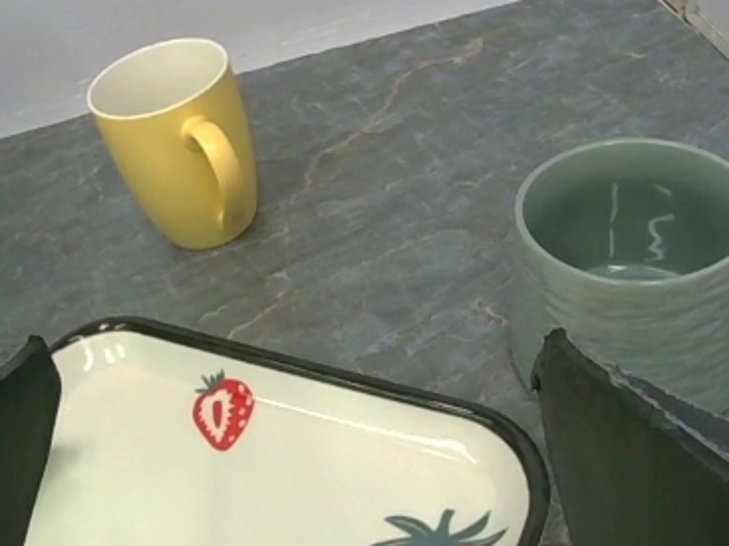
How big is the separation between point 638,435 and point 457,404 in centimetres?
26.8

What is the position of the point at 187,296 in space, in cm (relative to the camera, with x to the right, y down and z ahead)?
(-10.0, 1.3, 47.5)

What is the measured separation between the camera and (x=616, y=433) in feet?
0.380

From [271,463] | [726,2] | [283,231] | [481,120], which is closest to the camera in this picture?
[271,463]

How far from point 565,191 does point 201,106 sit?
0.608ft

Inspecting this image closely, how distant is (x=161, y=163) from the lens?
0.445 metres

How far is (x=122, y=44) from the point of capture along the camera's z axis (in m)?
0.652

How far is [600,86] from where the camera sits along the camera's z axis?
551 millimetres

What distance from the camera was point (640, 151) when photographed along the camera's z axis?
1.198ft

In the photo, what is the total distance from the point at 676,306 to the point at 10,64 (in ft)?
1.767

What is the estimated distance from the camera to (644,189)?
368 mm

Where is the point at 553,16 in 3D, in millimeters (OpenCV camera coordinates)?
(135, -185, 626)

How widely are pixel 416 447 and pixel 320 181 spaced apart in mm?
213

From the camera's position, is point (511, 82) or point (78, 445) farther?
point (511, 82)

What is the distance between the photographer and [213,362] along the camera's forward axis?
0.422m

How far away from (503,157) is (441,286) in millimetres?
112

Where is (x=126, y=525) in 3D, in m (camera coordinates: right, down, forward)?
(-0.104, 0.110, 0.368)

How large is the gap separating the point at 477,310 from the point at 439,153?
5.40 inches

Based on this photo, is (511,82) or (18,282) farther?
(511,82)

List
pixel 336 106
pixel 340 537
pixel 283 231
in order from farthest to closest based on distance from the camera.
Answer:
pixel 336 106 → pixel 283 231 → pixel 340 537

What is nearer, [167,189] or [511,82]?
[167,189]

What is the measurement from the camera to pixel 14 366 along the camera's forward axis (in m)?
0.125

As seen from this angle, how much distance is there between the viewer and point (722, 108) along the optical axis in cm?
51.2
